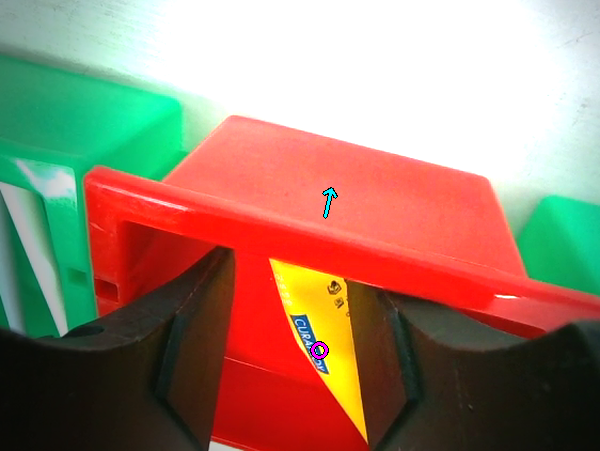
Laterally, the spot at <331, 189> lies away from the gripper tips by 1.3 cm right.
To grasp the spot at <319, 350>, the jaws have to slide right.
